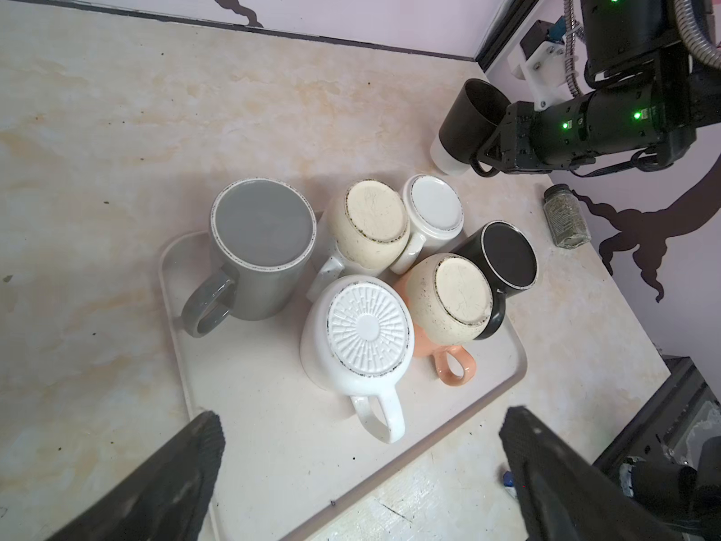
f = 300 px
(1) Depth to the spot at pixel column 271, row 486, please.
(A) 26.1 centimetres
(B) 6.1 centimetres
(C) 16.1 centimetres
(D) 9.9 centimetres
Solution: (A)
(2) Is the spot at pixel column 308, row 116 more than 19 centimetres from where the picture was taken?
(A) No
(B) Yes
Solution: (B)
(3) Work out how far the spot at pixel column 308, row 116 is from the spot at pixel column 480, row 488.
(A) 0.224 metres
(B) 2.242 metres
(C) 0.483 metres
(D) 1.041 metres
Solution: (C)
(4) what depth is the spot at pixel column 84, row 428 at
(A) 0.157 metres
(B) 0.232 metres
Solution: (B)
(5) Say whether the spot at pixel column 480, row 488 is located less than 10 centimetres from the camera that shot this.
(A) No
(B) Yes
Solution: (A)
